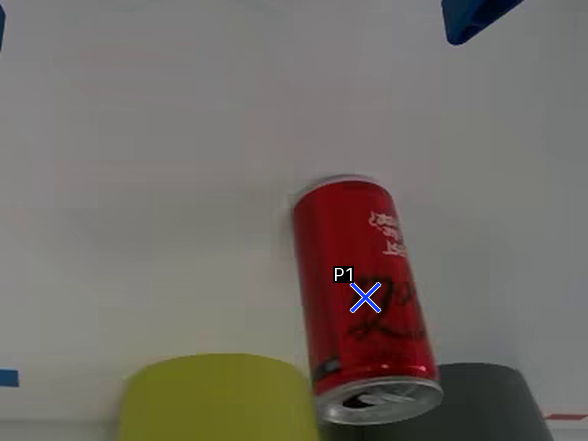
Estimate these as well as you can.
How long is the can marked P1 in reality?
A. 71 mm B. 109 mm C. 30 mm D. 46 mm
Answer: B.
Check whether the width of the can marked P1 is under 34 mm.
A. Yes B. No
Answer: B.
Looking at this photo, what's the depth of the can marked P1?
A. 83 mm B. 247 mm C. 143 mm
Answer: B.
